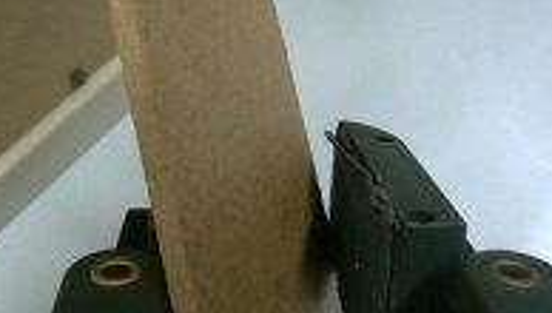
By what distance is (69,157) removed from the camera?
17.6 cm

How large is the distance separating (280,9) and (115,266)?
149 mm

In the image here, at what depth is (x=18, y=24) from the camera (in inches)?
5.15

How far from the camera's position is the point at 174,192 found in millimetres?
69

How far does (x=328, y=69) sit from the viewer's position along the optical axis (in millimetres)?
196

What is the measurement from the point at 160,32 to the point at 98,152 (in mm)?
117

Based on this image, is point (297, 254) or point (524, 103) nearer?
point (297, 254)

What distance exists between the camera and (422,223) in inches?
3.22

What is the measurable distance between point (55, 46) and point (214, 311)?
99mm

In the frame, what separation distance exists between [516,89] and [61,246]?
14.0cm

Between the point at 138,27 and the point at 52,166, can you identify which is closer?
the point at 138,27

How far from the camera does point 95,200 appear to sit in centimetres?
17.4

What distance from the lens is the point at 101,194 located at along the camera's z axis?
0.574 feet

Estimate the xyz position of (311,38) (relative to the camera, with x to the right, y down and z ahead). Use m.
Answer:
(0.011, -0.038, 0.202)

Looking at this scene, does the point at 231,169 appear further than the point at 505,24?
No

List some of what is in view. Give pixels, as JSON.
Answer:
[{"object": "brown stand leg", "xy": [223, 143]}]

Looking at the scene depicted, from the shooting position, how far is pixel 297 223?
0.313ft

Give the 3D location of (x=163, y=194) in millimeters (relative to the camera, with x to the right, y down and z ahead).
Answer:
(-13, 4, 69)
